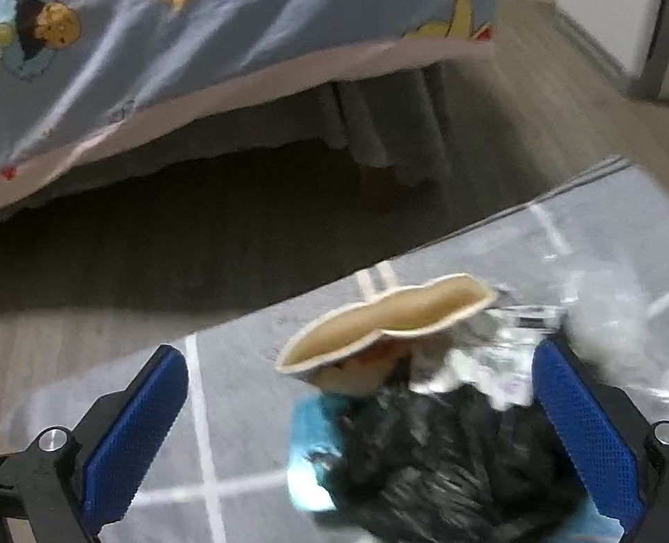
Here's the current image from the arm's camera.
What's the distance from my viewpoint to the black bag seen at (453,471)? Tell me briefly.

I'd estimate 139 millimeters.

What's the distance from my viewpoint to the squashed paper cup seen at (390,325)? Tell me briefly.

I'd estimate 177 millimeters.

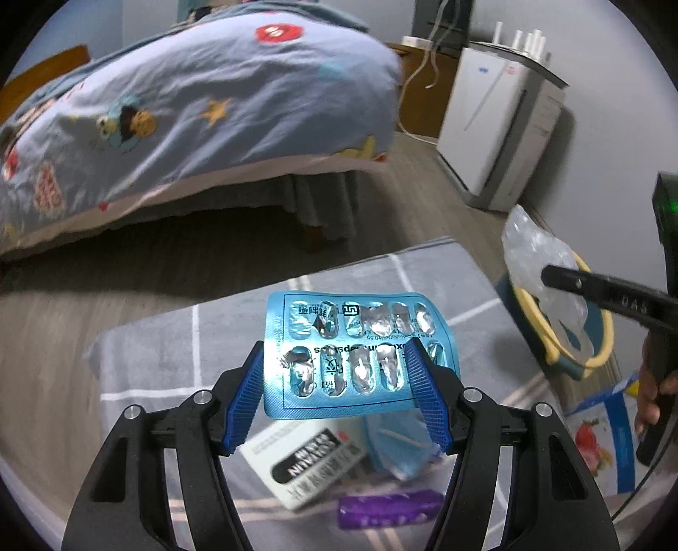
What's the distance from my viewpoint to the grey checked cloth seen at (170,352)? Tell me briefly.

I'd estimate 229 millimeters.

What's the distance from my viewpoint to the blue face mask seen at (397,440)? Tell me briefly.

I'd estimate 172 millimeters.

